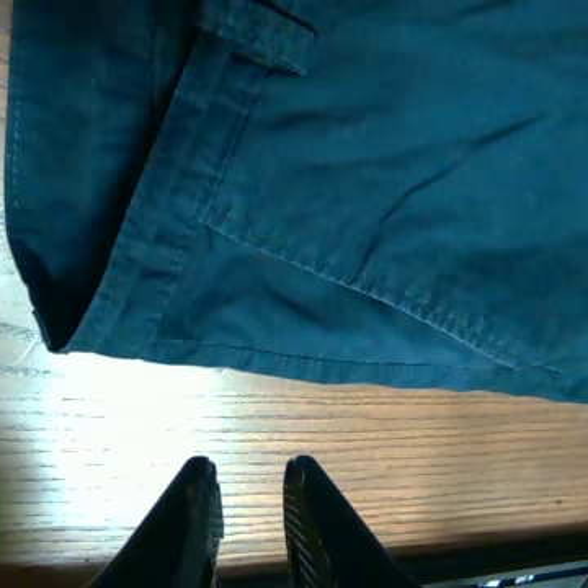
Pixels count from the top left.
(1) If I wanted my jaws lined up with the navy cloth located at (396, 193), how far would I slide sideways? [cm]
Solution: Right: 5 cm
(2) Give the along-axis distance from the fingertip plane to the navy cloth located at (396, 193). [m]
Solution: 0.11 m
